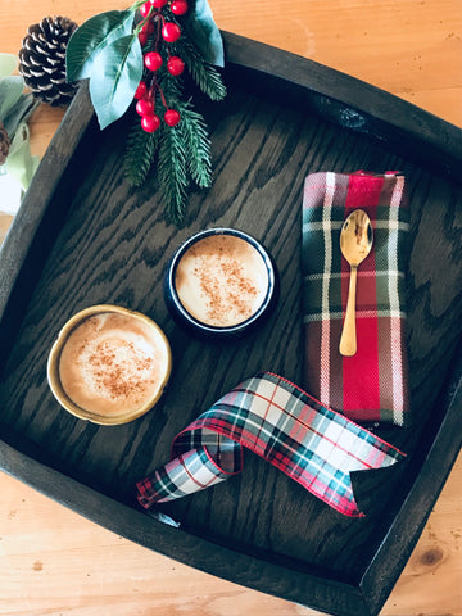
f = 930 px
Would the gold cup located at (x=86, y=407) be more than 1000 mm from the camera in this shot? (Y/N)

N

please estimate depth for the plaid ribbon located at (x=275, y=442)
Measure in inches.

Around 32.3 in.

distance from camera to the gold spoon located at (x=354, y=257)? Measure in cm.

Roughly 83.5 cm from the viewpoint.

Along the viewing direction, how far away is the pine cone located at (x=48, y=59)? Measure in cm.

Looks like 87.8 cm.

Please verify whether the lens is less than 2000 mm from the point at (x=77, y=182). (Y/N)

Y

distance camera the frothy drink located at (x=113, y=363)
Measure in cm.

Maybe 82.9 cm.

